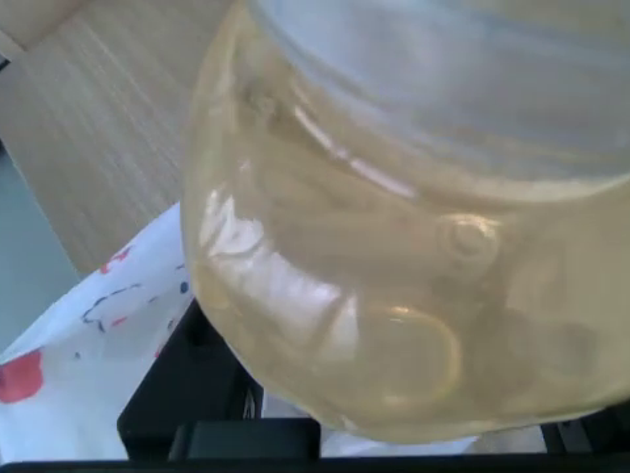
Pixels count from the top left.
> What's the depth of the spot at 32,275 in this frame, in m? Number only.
1.279
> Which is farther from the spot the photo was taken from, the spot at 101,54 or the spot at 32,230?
spot at 32,230
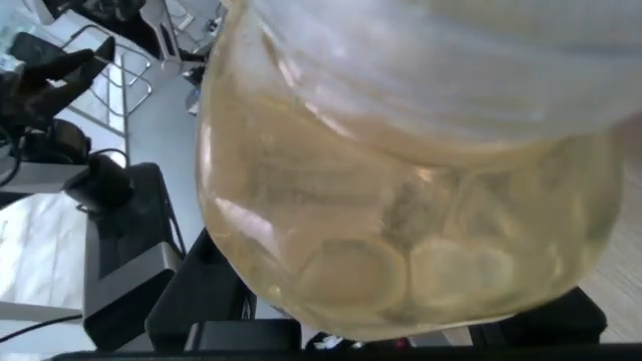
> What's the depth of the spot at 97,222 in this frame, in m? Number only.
0.544
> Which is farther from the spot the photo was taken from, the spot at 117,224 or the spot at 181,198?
spot at 181,198
